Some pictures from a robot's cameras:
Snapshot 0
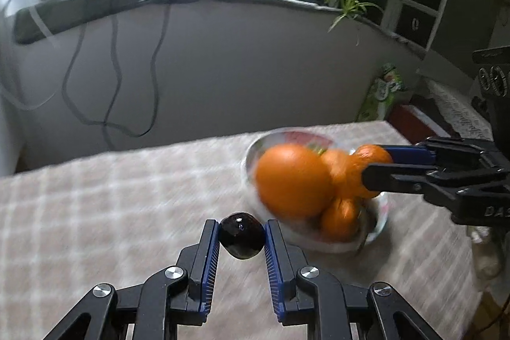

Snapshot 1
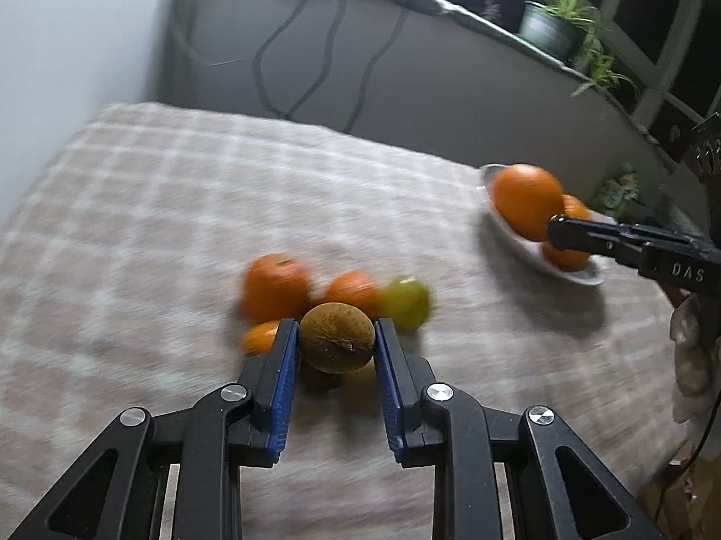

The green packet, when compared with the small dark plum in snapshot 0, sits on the right.
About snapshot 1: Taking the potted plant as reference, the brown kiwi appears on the left side in the photo.
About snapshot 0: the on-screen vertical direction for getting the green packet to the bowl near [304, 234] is down
